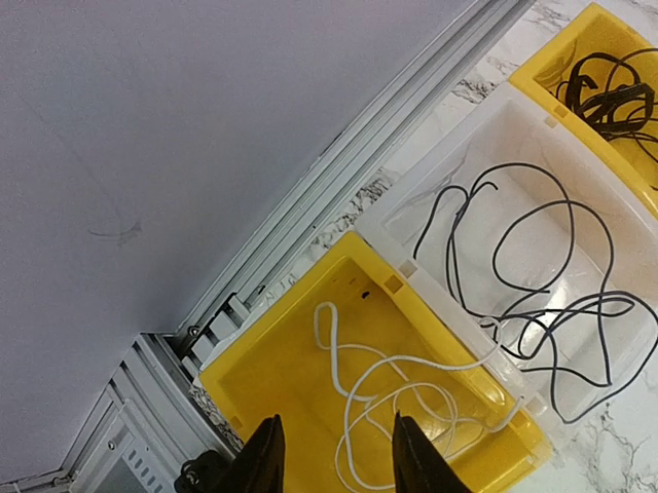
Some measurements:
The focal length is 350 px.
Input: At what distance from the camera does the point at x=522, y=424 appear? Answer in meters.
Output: About 0.130 meters.
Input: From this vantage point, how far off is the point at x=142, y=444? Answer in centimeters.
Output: About 27.0 centimeters.
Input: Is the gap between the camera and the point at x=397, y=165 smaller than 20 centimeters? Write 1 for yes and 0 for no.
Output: 0
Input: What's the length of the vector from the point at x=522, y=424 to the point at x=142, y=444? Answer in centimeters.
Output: About 32.9 centimeters.
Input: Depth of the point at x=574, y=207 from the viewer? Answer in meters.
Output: About 0.174 meters.
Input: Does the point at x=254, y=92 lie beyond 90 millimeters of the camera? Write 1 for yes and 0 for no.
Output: 1
